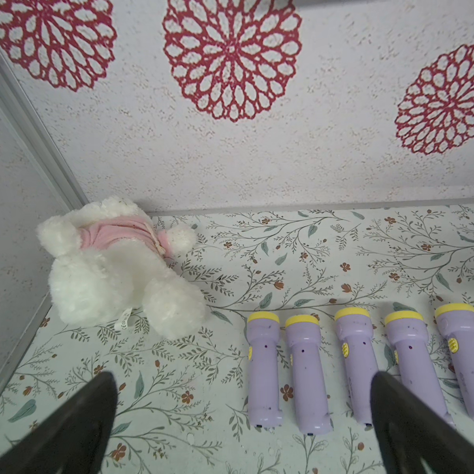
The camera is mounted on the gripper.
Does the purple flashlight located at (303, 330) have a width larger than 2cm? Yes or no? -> yes
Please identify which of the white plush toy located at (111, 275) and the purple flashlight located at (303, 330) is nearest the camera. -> the white plush toy
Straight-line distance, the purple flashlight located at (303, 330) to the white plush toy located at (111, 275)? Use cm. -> 23.2cm
